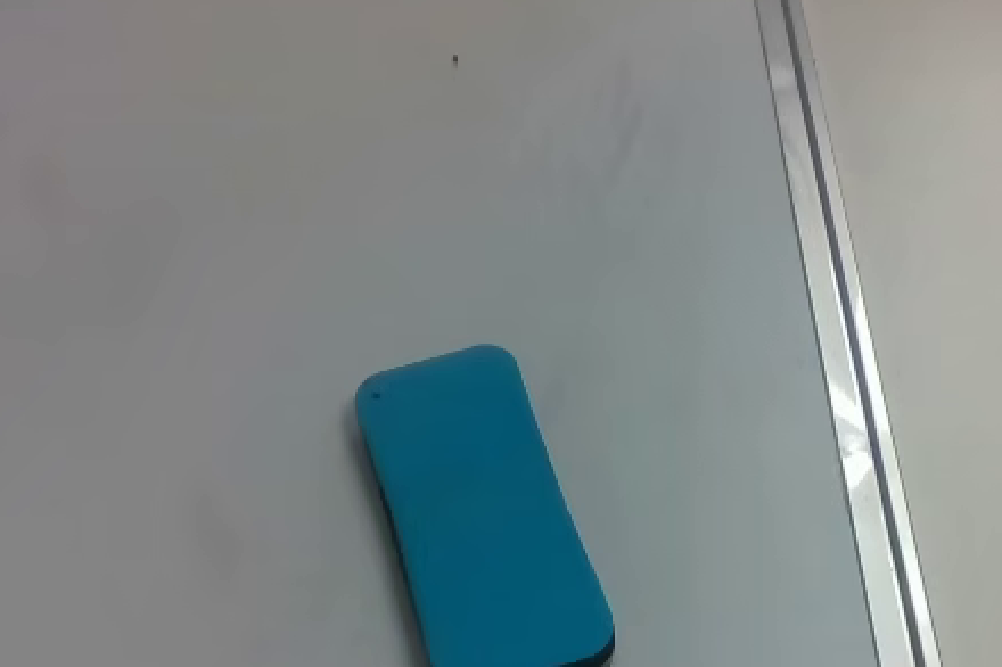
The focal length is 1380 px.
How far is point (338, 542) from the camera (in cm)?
44.7
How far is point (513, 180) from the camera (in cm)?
54.5
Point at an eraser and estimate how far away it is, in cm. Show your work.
Pixel: (483, 526)
Edges: (399, 555), (566, 499)
Apparent size = √((566 − 399)² + (555 − 499)²) = 176 px
True size ≈ 5.4 cm
Distance from the camera = focal length × true size / apparent size = 1380 × 5.4 / 176 = 42.3 cm
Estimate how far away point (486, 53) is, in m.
0.587
